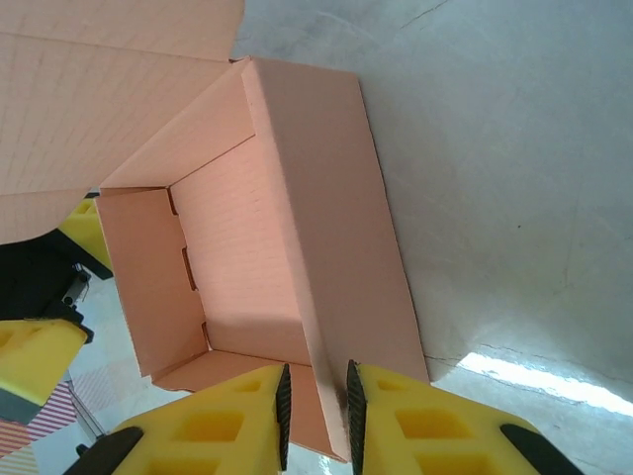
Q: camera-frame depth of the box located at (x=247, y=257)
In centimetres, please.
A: 18.7 centimeters.
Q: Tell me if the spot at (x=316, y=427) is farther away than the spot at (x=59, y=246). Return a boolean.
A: False
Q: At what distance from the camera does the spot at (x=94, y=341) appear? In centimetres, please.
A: 47.4 centimeters.
